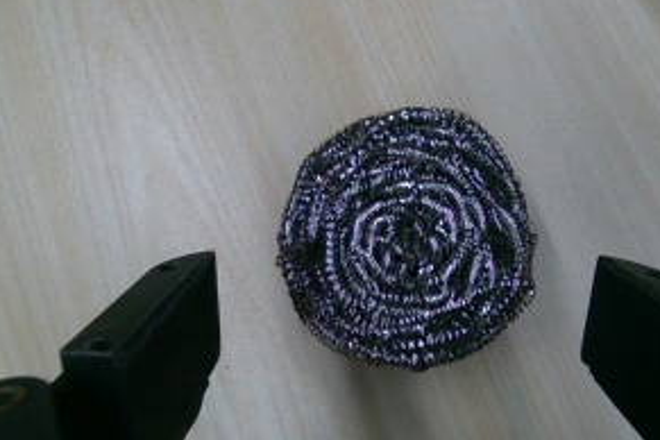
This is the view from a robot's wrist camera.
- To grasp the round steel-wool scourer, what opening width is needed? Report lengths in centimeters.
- Around 5 cm, I'd say.
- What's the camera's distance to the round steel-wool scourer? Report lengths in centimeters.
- I'd say 10 cm.
